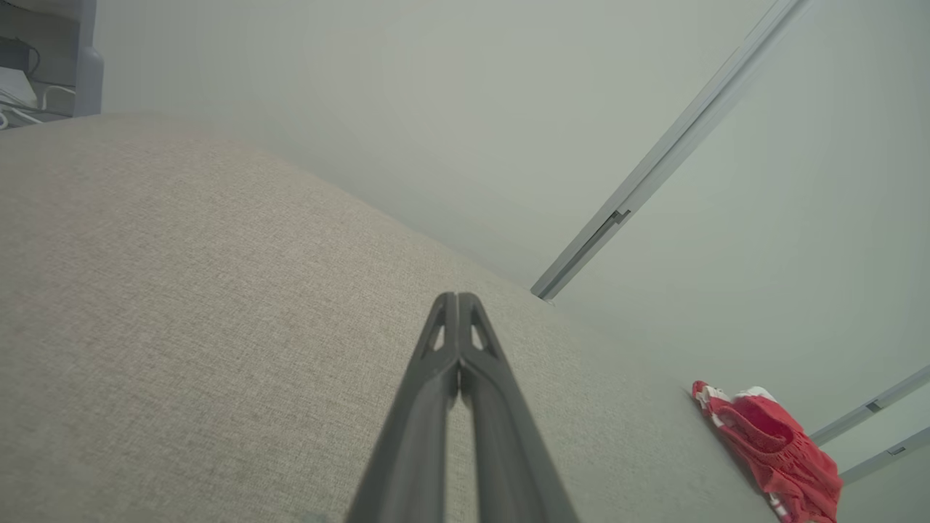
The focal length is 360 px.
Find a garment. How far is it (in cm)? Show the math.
Pixel: (777, 454)
Endpoints: (746, 466), (801, 426)
Size in pixels = √((801 − 746)² + (466 − 426)²) = 68 px
Physical size ≈ 7.6 cm
Depth = focal length × physical size ÷ size in pixels = 360 × 7.6 ÷ 68 = 40.2 cm
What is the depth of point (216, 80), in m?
0.604
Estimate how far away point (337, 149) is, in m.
0.662
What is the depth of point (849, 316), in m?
0.803
